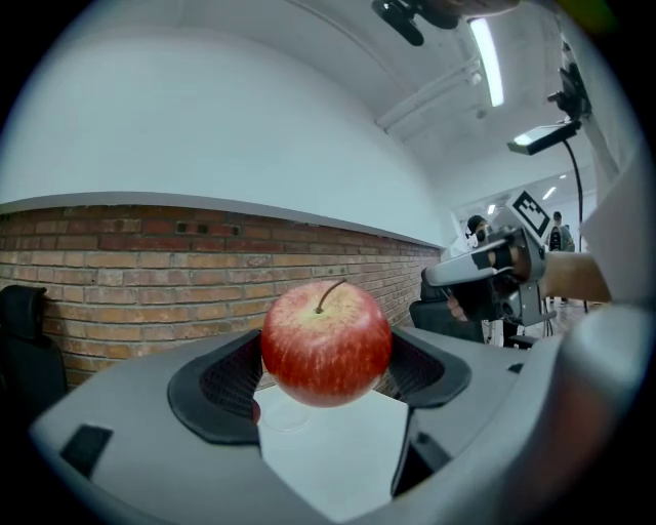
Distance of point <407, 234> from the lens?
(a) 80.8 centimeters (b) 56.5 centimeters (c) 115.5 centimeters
(c)

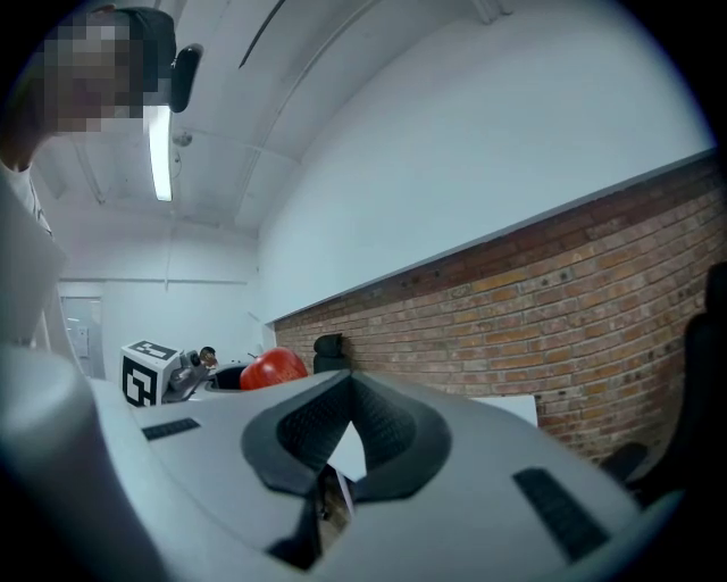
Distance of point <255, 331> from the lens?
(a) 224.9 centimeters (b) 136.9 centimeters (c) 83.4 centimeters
(a)

